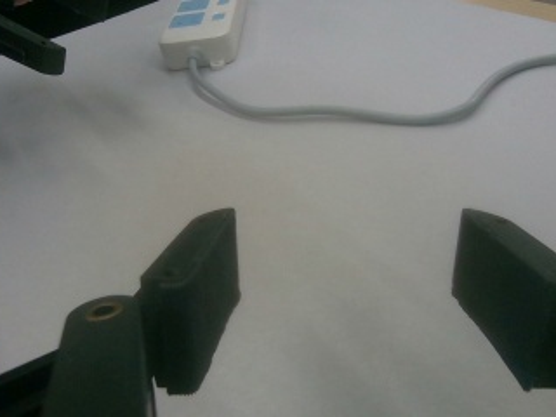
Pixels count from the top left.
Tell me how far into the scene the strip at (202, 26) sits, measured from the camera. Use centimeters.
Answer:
36.6 centimeters
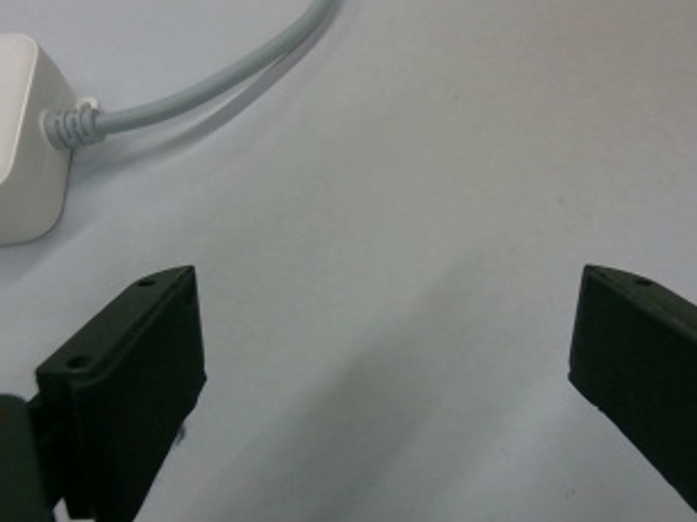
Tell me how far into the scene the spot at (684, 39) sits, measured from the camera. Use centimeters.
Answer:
20.3 centimeters
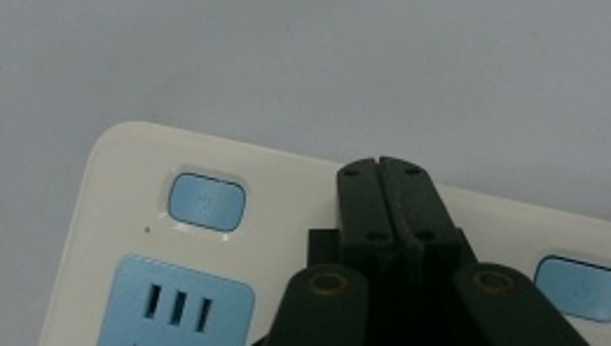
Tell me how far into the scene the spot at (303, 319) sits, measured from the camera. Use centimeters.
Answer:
6.5 centimeters
